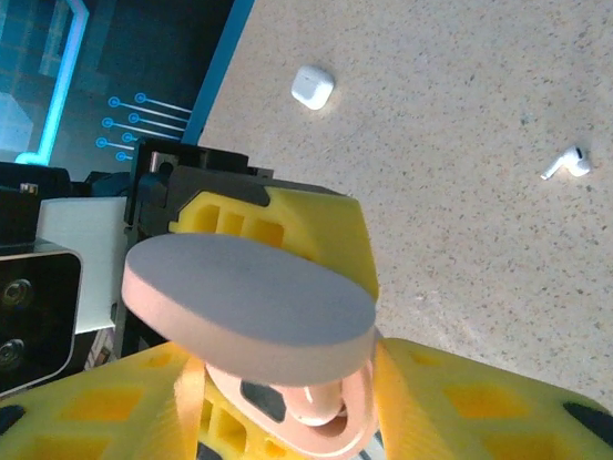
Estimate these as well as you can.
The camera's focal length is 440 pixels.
[request] how far left or right do the fingers have to go to be in line with the white earbud at 572,160
Answer in centimeters. Round it.
[reply] 21 right
[request] How far ahead of the fingertips, in the direction they point, is the white earbud at 572,160 (centimeters)? Round it. Digits only.
[reply] 22
